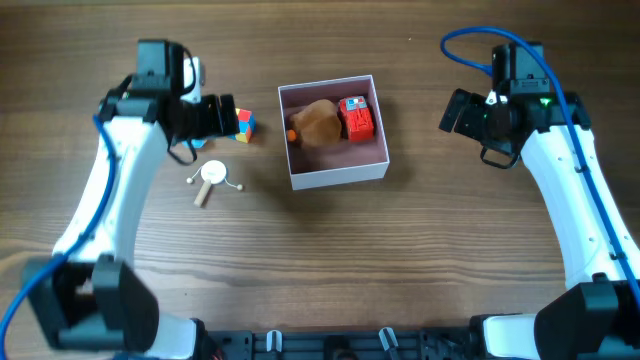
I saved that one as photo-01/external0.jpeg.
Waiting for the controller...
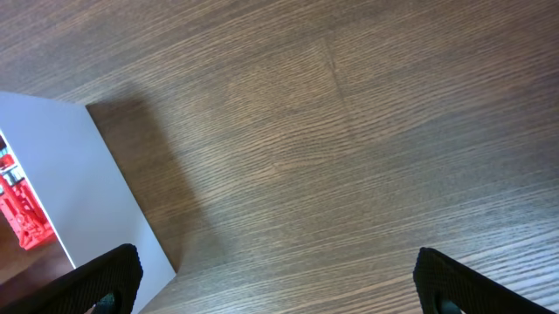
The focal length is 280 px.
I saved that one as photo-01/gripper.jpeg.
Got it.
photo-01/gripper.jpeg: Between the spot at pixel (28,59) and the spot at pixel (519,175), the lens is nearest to the spot at pixel (519,175).
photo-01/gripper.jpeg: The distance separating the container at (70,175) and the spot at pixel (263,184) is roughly 15.6cm.
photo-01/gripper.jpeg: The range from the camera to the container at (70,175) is 22.1cm.
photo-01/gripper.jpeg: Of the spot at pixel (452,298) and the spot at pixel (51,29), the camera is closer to the spot at pixel (452,298).
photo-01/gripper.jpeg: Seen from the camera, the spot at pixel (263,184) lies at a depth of 26.0cm.
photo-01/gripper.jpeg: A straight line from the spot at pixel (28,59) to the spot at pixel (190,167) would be 20.0cm long.
